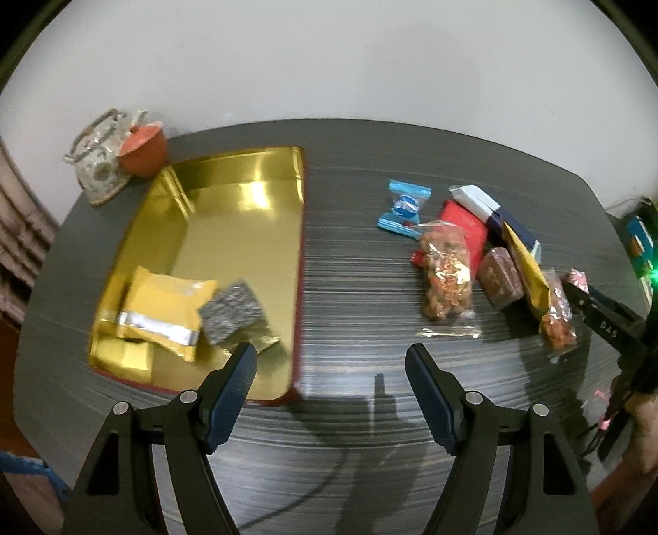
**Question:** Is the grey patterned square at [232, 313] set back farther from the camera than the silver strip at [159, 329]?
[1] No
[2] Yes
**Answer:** [1] No

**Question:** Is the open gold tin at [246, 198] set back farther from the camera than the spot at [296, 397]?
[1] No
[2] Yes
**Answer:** [2] Yes

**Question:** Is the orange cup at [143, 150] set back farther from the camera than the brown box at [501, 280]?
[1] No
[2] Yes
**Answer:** [2] Yes

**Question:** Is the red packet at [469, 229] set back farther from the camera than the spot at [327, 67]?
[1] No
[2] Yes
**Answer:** [1] No

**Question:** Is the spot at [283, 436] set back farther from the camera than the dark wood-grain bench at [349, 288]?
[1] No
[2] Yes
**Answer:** [1] No

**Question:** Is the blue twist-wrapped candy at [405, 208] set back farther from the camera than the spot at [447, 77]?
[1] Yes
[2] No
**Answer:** [2] No

